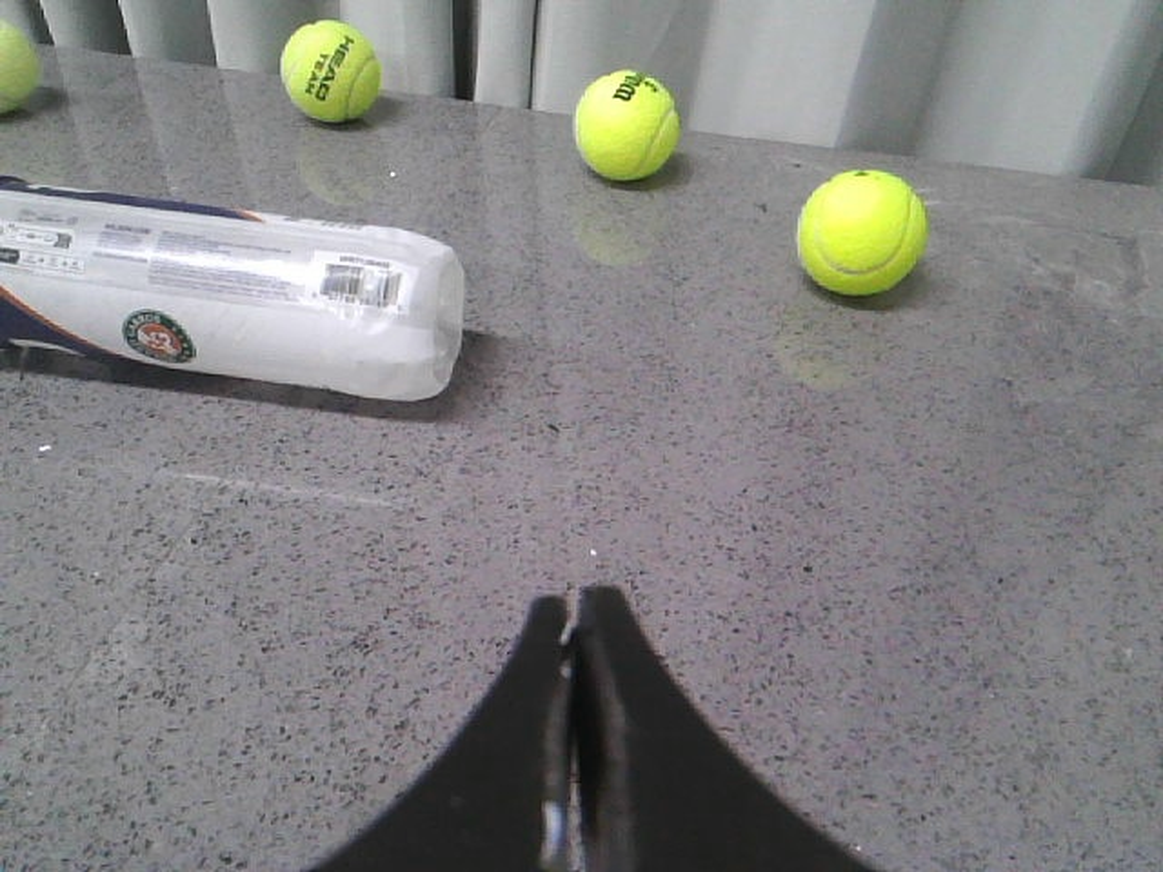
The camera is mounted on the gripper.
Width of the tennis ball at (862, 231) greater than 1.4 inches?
yes
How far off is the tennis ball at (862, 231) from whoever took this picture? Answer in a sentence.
That's 18.4 inches.
